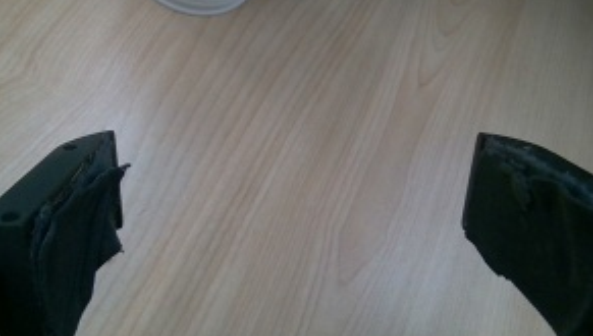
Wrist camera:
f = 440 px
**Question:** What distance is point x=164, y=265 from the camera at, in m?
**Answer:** 0.186

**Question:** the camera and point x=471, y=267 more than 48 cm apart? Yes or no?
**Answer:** No.

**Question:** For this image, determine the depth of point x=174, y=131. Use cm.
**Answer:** 20.6

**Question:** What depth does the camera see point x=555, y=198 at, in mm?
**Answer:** 75

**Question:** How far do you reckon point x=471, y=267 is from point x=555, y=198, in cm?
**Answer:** 17.6

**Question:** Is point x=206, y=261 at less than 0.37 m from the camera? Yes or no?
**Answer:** Yes.

